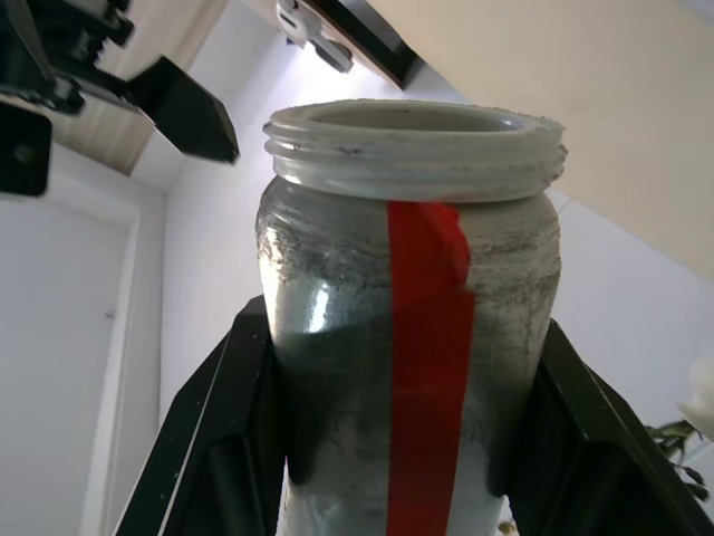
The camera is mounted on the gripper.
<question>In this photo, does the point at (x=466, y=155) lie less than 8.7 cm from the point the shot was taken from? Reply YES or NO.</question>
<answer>YES</answer>
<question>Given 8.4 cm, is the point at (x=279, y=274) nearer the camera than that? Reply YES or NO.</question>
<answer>YES</answer>
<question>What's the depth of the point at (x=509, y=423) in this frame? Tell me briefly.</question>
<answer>Close to 6.7 cm.</answer>
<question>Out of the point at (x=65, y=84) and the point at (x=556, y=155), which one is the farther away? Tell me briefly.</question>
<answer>The point at (x=65, y=84) sits farther back.</answer>
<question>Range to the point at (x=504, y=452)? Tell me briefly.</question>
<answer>Estimated at 7.0 cm.</answer>
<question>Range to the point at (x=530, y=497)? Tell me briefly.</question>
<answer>It's 6.9 cm away.</answer>
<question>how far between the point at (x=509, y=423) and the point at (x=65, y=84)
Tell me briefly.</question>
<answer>Roughly 21.3 cm.</answer>
